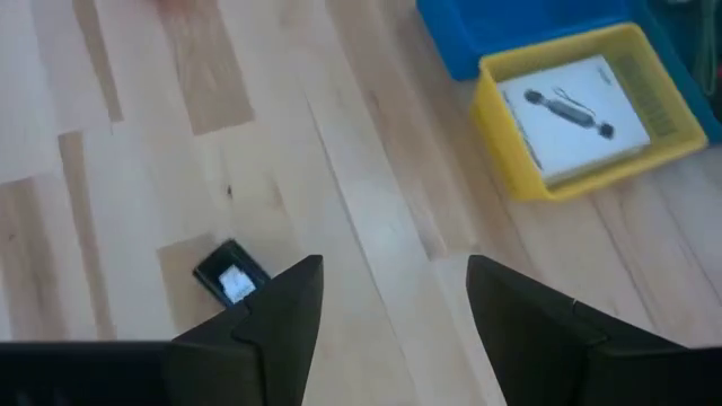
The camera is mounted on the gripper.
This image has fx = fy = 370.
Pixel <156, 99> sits 27.2cm from the camera.
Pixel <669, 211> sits 32.1cm from the camera.
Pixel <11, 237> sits 23.3cm from the camera.
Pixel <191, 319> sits 23.7cm from the camera.
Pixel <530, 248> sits 28.9cm from the camera.
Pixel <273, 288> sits 8.0cm from the camera.
